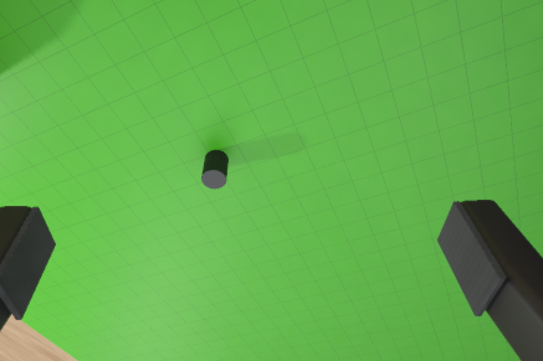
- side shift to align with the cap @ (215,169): 0.6 inches left.
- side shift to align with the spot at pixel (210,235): 1.0 inches left.
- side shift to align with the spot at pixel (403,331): 6.7 inches right.
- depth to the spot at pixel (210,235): 13.2 inches.
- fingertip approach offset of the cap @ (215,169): 5.1 inches.
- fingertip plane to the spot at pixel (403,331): 5.6 inches.
